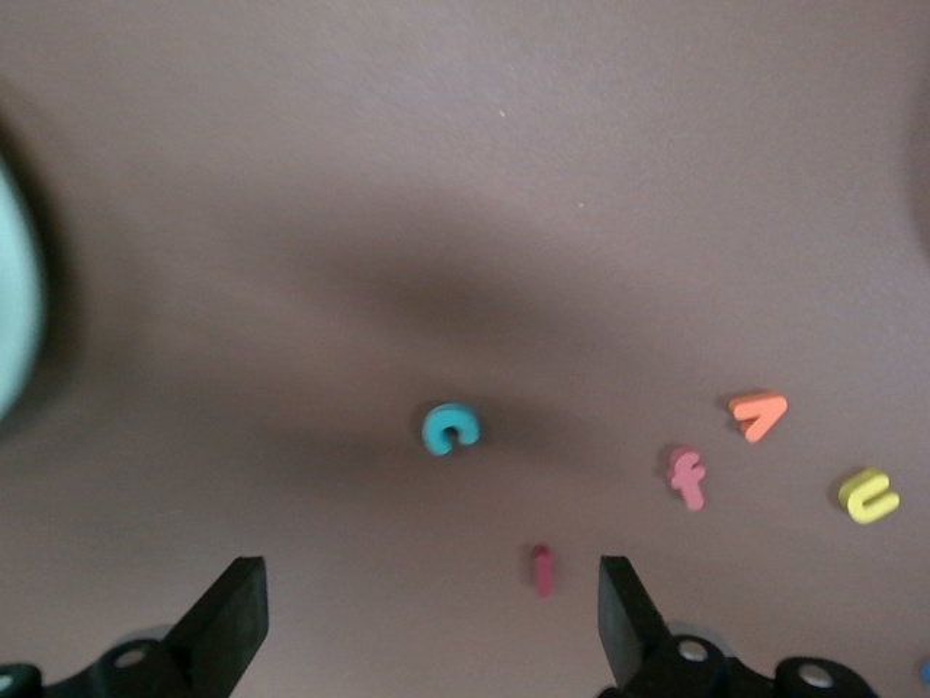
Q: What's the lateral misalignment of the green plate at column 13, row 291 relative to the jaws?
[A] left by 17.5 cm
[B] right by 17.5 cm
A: A
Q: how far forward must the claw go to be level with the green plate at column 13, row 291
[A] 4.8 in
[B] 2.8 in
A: B
